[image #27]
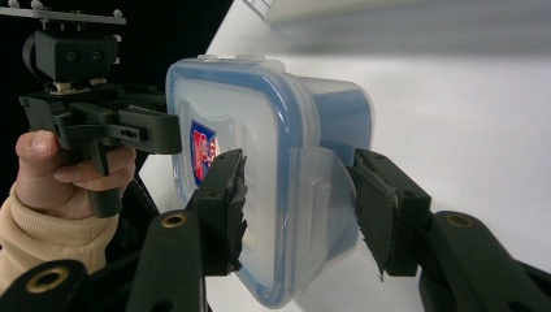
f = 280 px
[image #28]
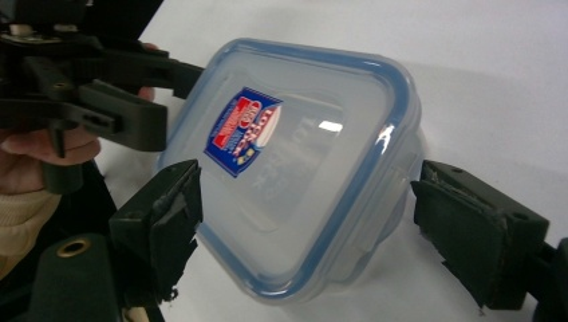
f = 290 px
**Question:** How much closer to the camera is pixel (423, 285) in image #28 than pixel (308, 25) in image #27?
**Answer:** 194 millimetres

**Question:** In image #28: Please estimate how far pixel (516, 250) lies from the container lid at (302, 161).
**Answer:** Around 62 millimetres

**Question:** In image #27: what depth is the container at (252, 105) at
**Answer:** Around 87 millimetres

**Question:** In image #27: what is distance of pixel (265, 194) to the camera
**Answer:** Around 85 millimetres

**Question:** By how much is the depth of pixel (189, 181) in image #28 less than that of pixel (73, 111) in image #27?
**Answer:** 97 millimetres

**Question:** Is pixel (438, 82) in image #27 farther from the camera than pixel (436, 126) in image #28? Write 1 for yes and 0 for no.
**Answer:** 1

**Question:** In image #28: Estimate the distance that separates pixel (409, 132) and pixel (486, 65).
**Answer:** Around 72 millimetres

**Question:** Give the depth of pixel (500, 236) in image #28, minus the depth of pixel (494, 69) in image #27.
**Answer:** -95 millimetres

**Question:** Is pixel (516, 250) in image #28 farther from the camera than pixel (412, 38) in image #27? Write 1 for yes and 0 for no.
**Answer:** 0

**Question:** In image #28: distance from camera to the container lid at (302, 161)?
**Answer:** Around 102 millimetres

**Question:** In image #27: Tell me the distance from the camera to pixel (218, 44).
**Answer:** Around 464 millimetres

